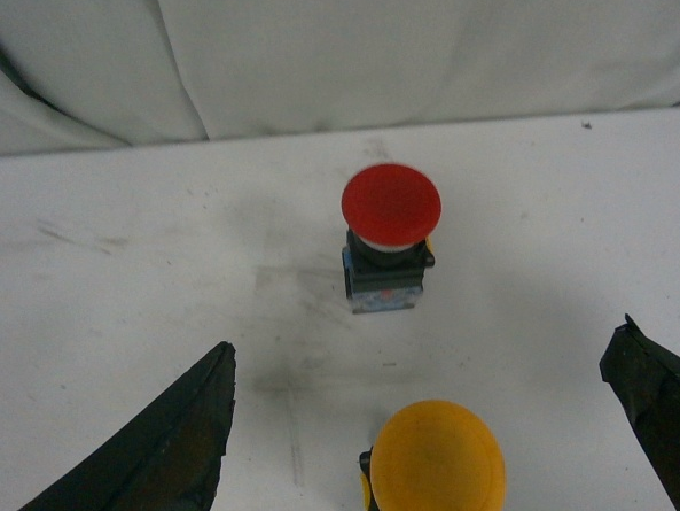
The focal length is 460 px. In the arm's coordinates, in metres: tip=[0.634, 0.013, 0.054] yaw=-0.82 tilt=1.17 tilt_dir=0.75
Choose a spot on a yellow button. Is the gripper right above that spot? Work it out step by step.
Yellow button: at (437, 458)
Where the gripper would land: (390, 404)
Offset right in the picture: about 0.013 m
Offset up in the picture: about -0.015 m
Picture right, in the arm's axes = (cos(yaw), sin(yaw)) = (cos(-0.82), sin(-0.82)) = (0.682, -0.731)
Picture up, in the arm's axes = (-sin(yaw), cos(yaw)) = (0.731, 0.682)
Move = offset right * picture right + offset up * picture up = 0.013 * (0.682, -0.731) + (-0.015) * (0.731, 0.682) = (-0.002, -0.020) m
Goal = tip + move = (0.634, 0.013) + (-0.002, -0.020) = (0.632, -0.007) m
Distance to move = sqrt((-0.002)^2 + (-0.020)^2) = 0.02010 m
Lined up (within 0.02 m)? 0.02010 >= 0.02, so no
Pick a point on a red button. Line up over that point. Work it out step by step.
Red button: at (391, 203)
Where the gripper would land: (390, 404)
Offset right in the picture: about 0.002 m
Offset up in the picture: about 0.072 m
Picture right, in the arm's axes = (cos(yaw), sin(yaw)) = (cos(-0.82), sin(-0.82)) = (0.682, -0.731)
Picture up, in the arm's axes = (-sin(yaw), cos(yaw)) = (0.731, 0.682)
Move = offset right * picture right + offset up * picture up = 0.002 * (0.682, -0.731) + 0.072 * (0.731, 0.682) = (0.054, 0.048) m
Goal = tip + move = (0.634, 0.013) + (0.054, 0.048) = (0.688, 0.061) m
Distance to move = sqrt(0.054^2 + 0.048^2) = 0.072 m
Lined up before moving (within 0.02 m)? 0.072 >= 0.02, so no
